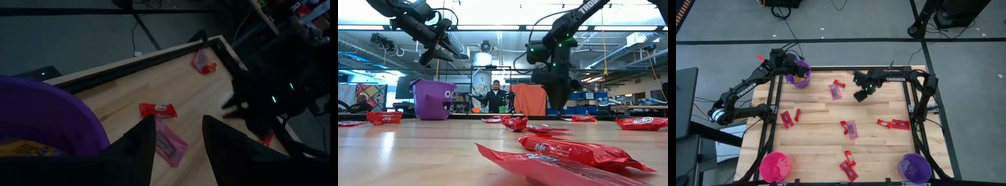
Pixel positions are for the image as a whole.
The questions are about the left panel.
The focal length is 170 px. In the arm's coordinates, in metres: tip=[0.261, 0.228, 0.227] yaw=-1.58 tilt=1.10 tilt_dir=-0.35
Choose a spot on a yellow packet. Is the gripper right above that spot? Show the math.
Yellow packet: pixel (25, 148)
Spot straight below the gripper: (94, 180)
Error right in the picture ≈ -0.097 m
Error up in the picture ≈ 0.016 m
Picture right, in the arm's axes = (cos(yaw), sin(yaw)) = (cos(-1.58), sin(-1.58)) = (-0.009, -1.000)
Picture up, in the arm's axes = (-sin(yaw), cos(yaw)) = (1.000, -0.009)
Move = error right × picture right + error up × picture up = -0.097 × (-0.009, -1.000) + 0.016 × (1.000, -0.009) = (0.017, 0.097) m
Target = tip + move = (0.261, 0.228) + (0.017, 0.097) = (0.278, 0.325) m
Length of the move = √(0.017² + 0.097²) = 0.098 m
Lined up (within 0.02 m)? 0.098 ≥ 0.02, so no
